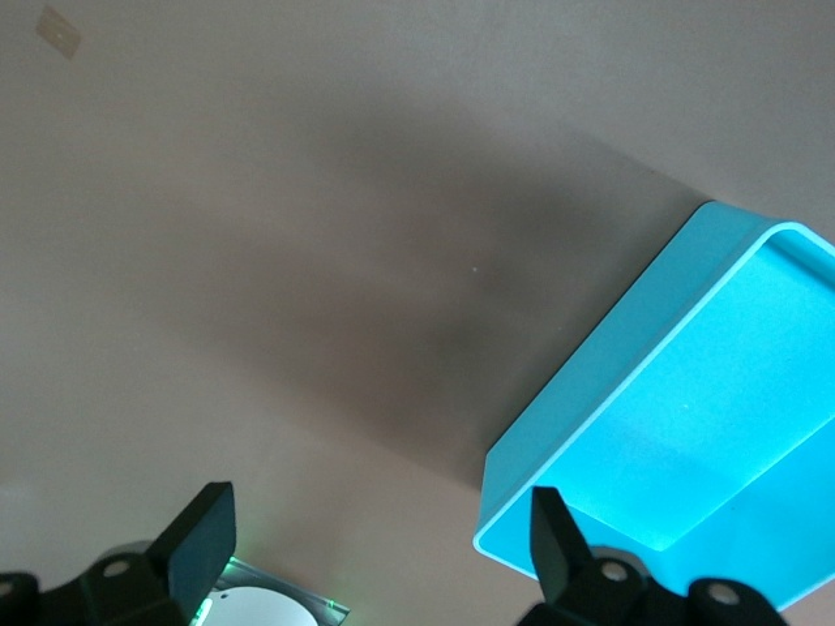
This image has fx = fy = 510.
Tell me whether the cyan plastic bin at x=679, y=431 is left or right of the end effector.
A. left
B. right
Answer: B
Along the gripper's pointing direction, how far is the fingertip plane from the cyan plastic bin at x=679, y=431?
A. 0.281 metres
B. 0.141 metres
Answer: A
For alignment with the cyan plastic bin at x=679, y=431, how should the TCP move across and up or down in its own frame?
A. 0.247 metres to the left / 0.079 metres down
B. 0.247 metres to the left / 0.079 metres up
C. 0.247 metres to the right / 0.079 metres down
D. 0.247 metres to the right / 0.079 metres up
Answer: C
